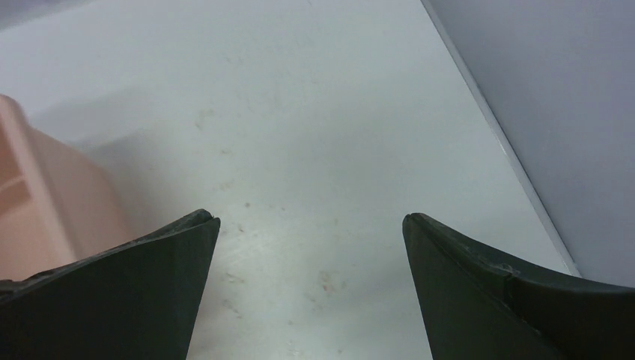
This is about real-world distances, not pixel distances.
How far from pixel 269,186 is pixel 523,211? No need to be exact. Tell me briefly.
~297 mm

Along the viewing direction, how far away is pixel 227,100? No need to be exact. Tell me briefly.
The camera is 419 mm from pixel 227,100.

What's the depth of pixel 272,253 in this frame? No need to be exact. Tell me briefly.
371 mm, roughly.

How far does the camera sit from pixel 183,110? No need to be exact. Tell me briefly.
Pixel 183,110 sits about 418 mm away.

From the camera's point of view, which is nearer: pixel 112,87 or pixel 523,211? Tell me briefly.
Pixel 523,211 is in front.

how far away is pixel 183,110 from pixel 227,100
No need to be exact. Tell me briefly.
Around 57 mm, point to point.

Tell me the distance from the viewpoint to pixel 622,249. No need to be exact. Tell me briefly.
It's 324 mm away.

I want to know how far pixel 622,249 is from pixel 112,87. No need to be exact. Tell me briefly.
My estimate is 620 mm.

